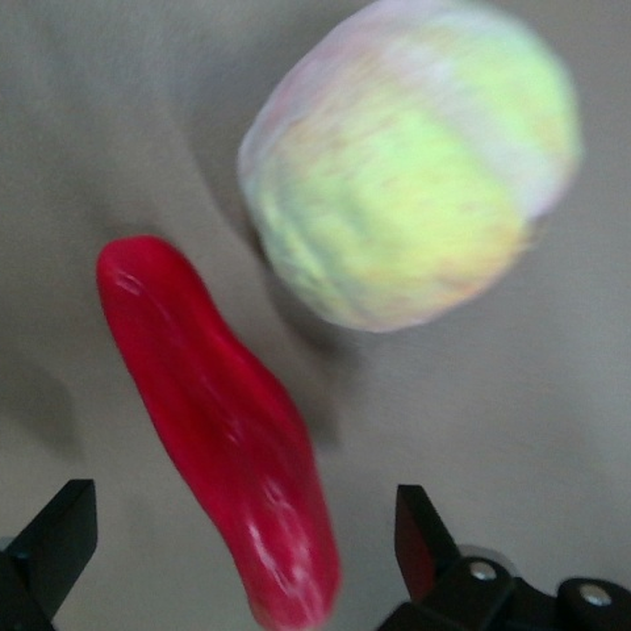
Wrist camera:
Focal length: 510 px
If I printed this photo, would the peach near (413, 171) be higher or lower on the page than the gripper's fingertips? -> higher
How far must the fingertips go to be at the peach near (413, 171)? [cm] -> 11.6 centimetres
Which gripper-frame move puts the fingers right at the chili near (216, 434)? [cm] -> left 0.8 centimetres; up 3.1 centimetres; back 1.5 centimetres
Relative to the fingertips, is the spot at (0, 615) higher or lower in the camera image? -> lower
